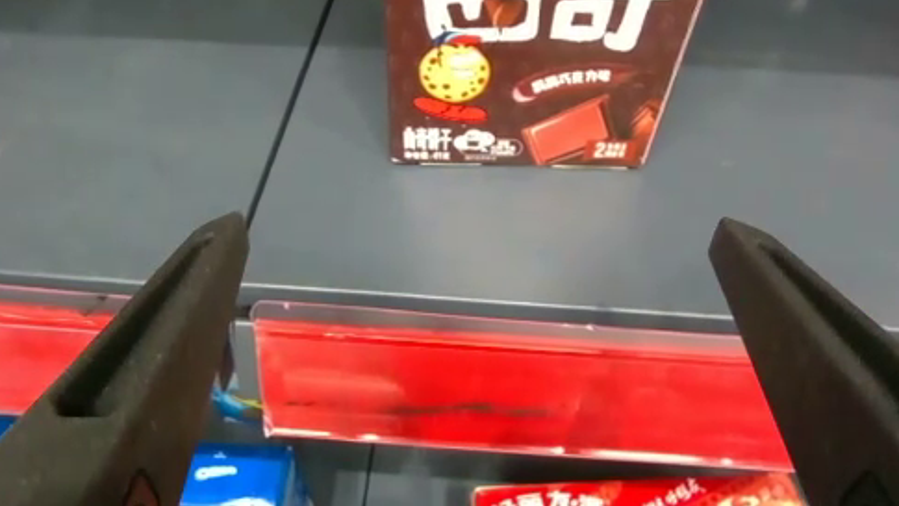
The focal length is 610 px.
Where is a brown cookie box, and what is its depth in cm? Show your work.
Location: (545, 41)
Opposite edges: (388, 44), (688, 44)
Size in pixels = 688 - 388 = 300 px
Physical size ~ 9.1 cm
Depth = focal length * physical size / size in pixels = 610 * 9.1 / 300 = 18.5 cm
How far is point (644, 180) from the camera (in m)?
0.220
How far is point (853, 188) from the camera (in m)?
0.219
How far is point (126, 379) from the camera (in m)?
0.080
